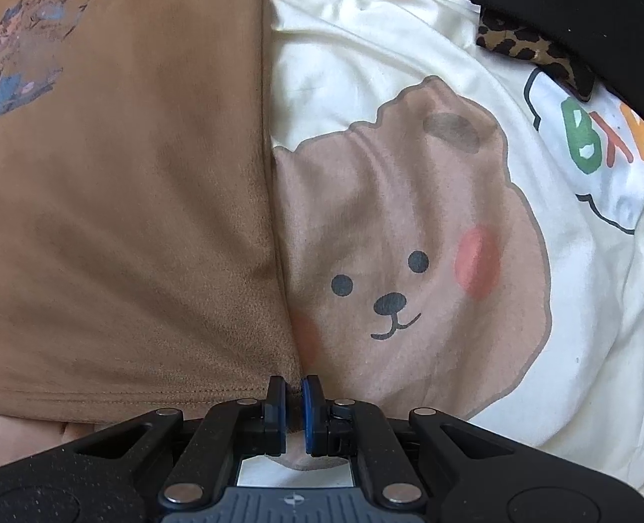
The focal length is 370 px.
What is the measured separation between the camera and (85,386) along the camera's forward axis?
155mm

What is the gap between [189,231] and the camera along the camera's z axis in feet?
0.556

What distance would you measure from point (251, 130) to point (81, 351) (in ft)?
0.501

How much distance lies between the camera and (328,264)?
196 mm

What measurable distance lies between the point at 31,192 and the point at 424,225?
0.263 m

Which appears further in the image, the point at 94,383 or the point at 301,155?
the point at 301,155

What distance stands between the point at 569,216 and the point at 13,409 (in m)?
0.343

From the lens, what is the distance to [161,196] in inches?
6.96

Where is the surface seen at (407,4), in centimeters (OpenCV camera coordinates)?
(6.4, -18.5, 21.4)

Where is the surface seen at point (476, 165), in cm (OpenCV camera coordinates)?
(8.8, -5.6, 19.5)

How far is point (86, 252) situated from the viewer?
0.171 metres

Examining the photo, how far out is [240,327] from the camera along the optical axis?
0.505 feet

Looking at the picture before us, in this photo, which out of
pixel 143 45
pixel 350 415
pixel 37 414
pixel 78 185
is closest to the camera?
pixel 350 415

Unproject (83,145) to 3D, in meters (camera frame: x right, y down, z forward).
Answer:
(-0.162, -0.085, 0.210)

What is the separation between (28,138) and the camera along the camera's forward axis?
8.59 inches

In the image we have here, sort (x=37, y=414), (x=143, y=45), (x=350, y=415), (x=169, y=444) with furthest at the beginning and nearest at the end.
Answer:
(x=143, y=45), (x=37, y=414), (x=350, y=415), (x=169, y=444)

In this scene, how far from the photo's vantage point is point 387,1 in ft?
0.712

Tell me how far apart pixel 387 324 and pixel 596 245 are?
0.429ft

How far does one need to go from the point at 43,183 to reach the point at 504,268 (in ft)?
0.990

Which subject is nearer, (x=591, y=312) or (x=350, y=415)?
(x=350, y=415)

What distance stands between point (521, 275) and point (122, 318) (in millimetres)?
210

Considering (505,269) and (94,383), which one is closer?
(94,383)

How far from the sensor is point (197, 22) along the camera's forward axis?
0.738ft
